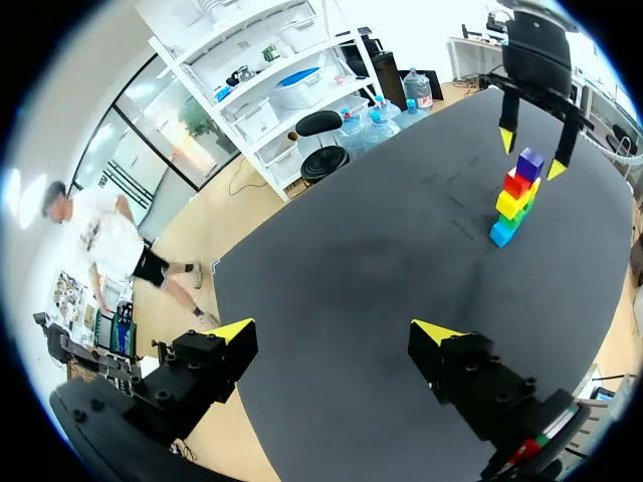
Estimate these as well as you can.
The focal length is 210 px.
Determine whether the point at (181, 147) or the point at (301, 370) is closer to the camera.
point at (301, 370)
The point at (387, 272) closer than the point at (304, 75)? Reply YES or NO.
YES
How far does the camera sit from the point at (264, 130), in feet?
4.1
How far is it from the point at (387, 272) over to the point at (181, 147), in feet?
10.7
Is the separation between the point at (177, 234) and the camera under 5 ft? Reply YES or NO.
NO
